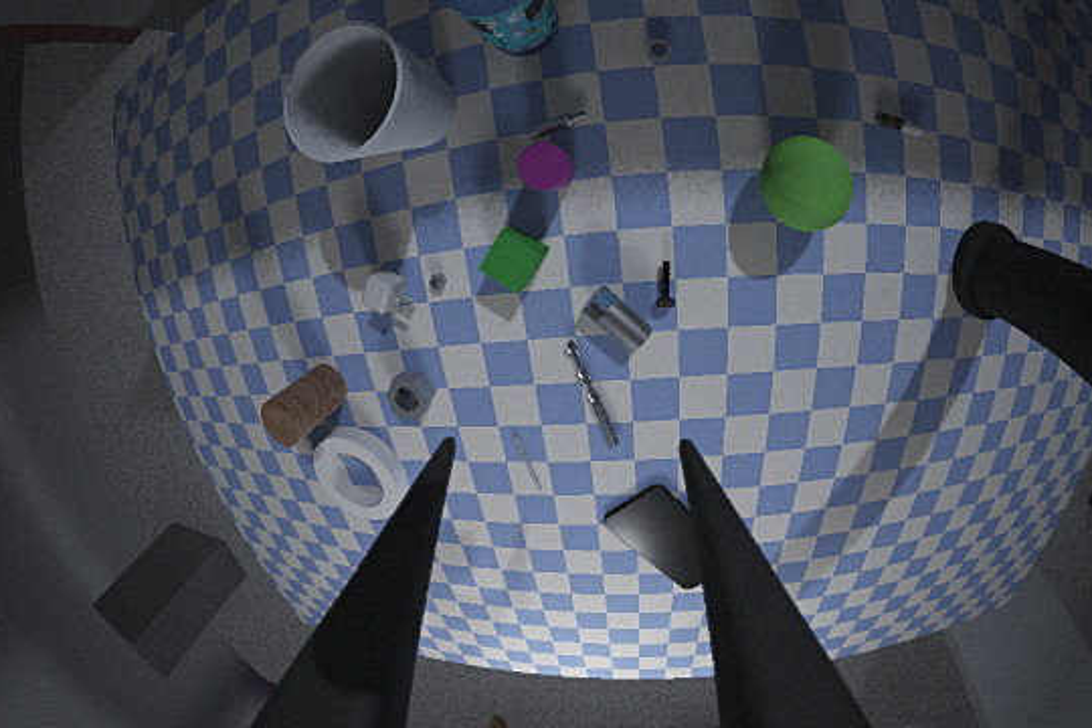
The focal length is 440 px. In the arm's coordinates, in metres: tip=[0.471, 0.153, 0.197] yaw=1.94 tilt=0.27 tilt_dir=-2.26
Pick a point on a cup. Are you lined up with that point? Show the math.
Cup: pixel (360, 94)
Spot straight below the gripper: (608, 274)
Offset right in the picture ≈ -0.178 m
Offset up in the picture ≈ 0.148 m
Picture right, in the arm's axes = (cos(yaw), sin(yaw)) = (cos(1.94), sin(1.94)) = (-0.361, 0.933)
Picture up, in the arm's axes = (-sin(yaw), cos(yaw)) = (-0.933, -0.361)
Move = offset right × picture right + offset up × picture up = -0.178 × (-0.361, 0.933) + 0.148 × (-0.933, -0.361) = (-0.074, -0.220) m
Target = tip + move = (0.471, 0.153) + (-0.074, -0.220) = (0.397, -0.067) m
Length of the move = √((-0.074)² + (-0.220)²) = 0.232 m
Lined up (within 0.02 m)? 0.232 ≥ 0.02, so no
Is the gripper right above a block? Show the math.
Block: pixel (514, 257)
Spot straight below the gripper: (608, 274)
Offset right in the picture ≈ -0.064 m
Offset up in the picture ≈ 0.017 m
Picture right, in the arm's axes = (cos(yaw), sin(yaw)) = (cos(1.94), sin(1.94)) = (-0.361, 0.933)
Picture up, in the arm's axes = (-sin(yaw), cos(yaw)) = (-0.933, -0.361)
Move = offset right × picture right + offset up × picture up = -0.064 × (-0.361, 0.933) + 0.017 × (-0.933, -0.361) = (0.007, -0.066) m
Target = tip + move = (0.471, 0.153) + (0.007, -0.066) = (0.478, 0.087) m
Length of the move = √(0.007² + (-0.066)²) = 0.066 m
Lined up (within 0.02 m)? 0.066 ≥ 0.02, so no
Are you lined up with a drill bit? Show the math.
Drill bit: pixel (593, 395)
Spot straight below the gripper: (608, 274)
Offset right in the picture ≈ -0.008 m
Offset up in the picture ≈ -0.100 m
Picture right, in the arm's axes = (cos(yaw), sin(yaw)) = (cos(1.94), sin(1.94)) = (-0.361, 0.933)
Picture up, in the arm's axes = (-sin(yaw), cos(yaw)) = (-0.933, -0.361)
Move = offset right × picture right + offset up × picture up = -0.008 × (-0.361, 0.933) + (-0.100) × (-0.933, -0.361) = (0.096, 0.029) m
Target = tip + move = (0.471, 0.153) + (0.096, 0.029) = (0.567, 0.182) m
Length of the move = √(0.096² + 0.029²) = 0.100 m
Lined up (within 0.02 m)? 0.100 ≥ 0.02, so no
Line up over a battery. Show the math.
Battery: pixel (617, 320)
Spot straight below the gripper: (608, 274)
Offset right in the picture ≈ 0.009 m
Offset up in the picture ≈ -0.028 m
Picture right, in the arm's axes = (cos(yaw), sin(yaw)) = (cos(1.94), sin(1.94)) = (-0.361, 0.933)
Picture up, in the arm's axes = (-sin(yaw), cos(yaw)) = (-0.933, -0.361)
Move = offset right × picture right + offset up × picture up = 0.009 × (-0.361, 0.933) + (-0.028) × (-0.933, -0.361) = (0.023, 0.019) m
Target = tip + move = (0.471, 0.153) + (0.023, 0.019) = (0.494, 0.172) m
Length of the move = √(0.023² + 0.019²) = 0.030 m
Lined up before the move (within 0.02 m)? 0.030 ≥ 0.02, so no
